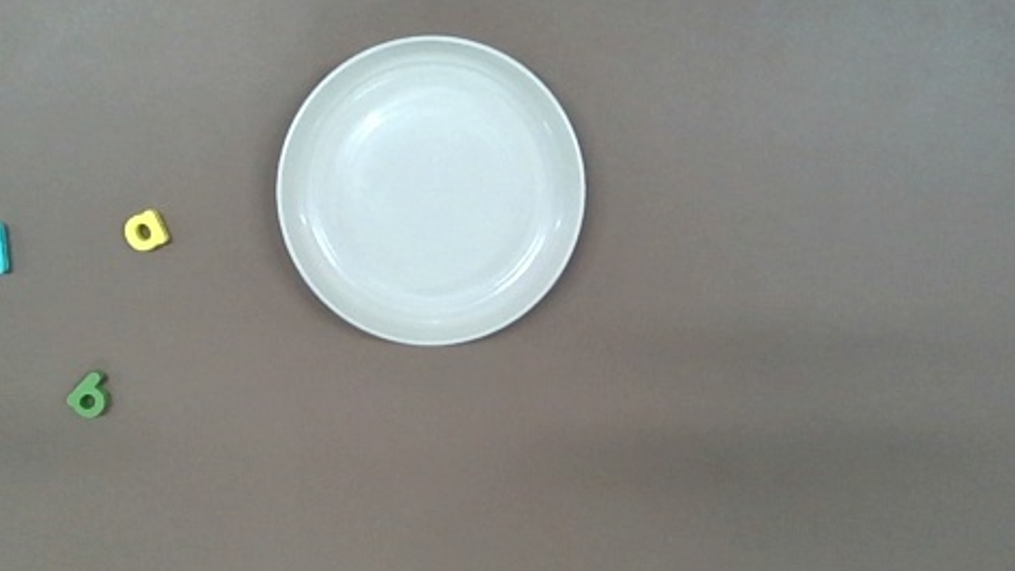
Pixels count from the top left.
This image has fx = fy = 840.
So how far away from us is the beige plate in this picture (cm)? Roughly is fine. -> 56 centimeters
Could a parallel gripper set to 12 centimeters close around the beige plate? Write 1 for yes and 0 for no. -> 0
